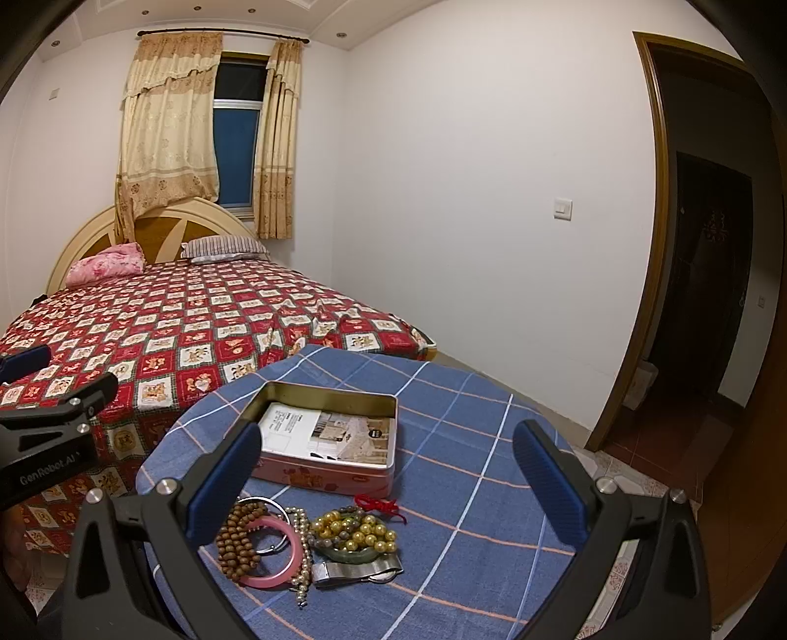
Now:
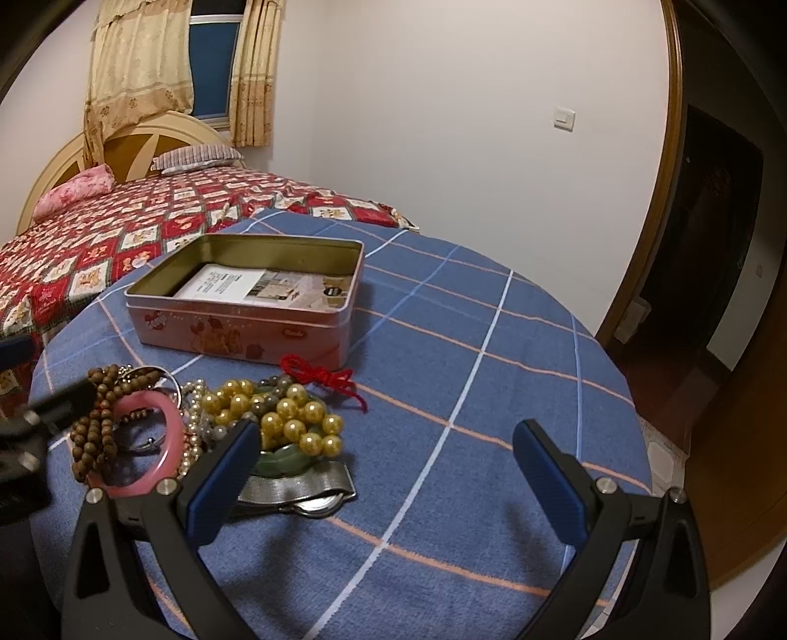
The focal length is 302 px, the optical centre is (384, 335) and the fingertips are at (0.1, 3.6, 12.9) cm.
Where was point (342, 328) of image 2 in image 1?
[390, 475]
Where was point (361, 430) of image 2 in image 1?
[404, 534]
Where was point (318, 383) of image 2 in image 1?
[378, 509]
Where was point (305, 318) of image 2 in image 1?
[367, 471]
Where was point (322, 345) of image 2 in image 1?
[378, 485]
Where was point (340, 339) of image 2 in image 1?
[389, 481]
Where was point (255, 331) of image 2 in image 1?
[332, 476]
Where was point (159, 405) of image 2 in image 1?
[277, 527]
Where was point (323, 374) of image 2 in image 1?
[381, 505]
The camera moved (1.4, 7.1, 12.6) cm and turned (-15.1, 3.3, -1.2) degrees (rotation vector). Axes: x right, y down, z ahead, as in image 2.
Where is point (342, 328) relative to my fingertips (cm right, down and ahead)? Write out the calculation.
Match in image 1: (390, 475)
Lens distortion: too large to triangulate
Depth ~ 20.0 cm
Right of the camera = (x - centre x) * depth / focal length = (342 - 384) * 20.0 / 302 = -2.8 cm
Down from the camera = (y - centre y) * depth / focal length = (328 - 335) * 20.0 / 302 = -0.5 cm
From the fingertips = (right, down, depth) - fingertips = (-2.8, -0.5, 20.0) - (0.1, 3.6, 12.9) = (-2.9, -4.1, 7.1) cm
If I closed now, would that point be between the fingertips? no
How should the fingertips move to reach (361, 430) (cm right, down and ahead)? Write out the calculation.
Match in image 1: (404, 534)
Lens distortion: too large to triangulate
Depth ~ 17.6 cm
Right of the camera ~ -1.4 cm
Down from the camera ~ 5.7 cm
From the fingertips = (right, down, depth) - fingertips = (-1.4, 5.7, 17.6) - (0.1, 3.6, 12.9) = (-1.5, 2.1, 4.7) cm
If I closed now, would that point be between the fingertips? no
